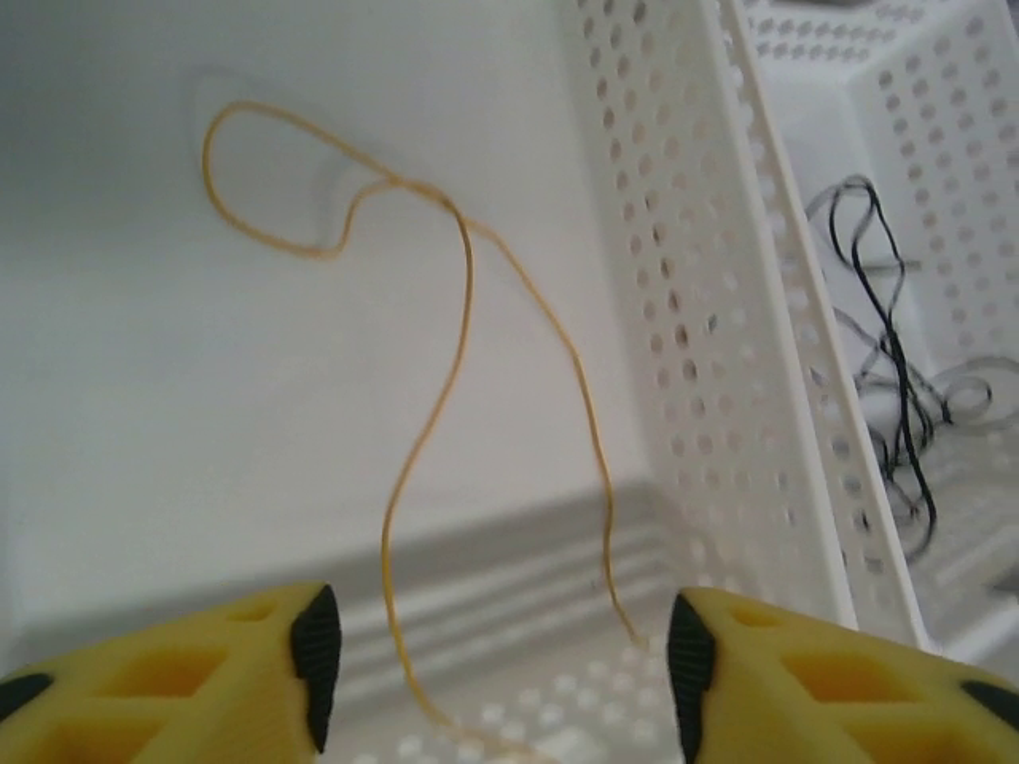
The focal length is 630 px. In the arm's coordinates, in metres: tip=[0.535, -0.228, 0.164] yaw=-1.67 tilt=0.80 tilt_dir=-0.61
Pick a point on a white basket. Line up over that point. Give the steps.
White basket: pixel (897, 94)
Going straight down, the gripper lands at: (319, 565)
Offset right in the picture: about 0.310 m
Offset up in the picture: about 0.267 m
Picture right, in the arm's axes = (cos(yaw), sin(yaw)) = (cos(-1.67), sin(-1.67)) = (-0.099, -0.995)
Picture up, in the arm's axes = (-sin(yaw), cos(yaw)) = (0.995, -0.099)
Move = offset right * picture right + offset up * picture up = 0.310 * (-0.099, -0.995) + 0.267 * (0.995, -0.099) = (0.235, -0.335) m
Target = tip + move = (0.535, -0.228) + (0.235, -0.335) = (0.770, -0.563) m
Distance to move = sqrt(0.235^2 + (-0.335)^2) = 0.409 m
Lined up to begin with (within 0.02 m)? 0.409 >= 0.02, so no
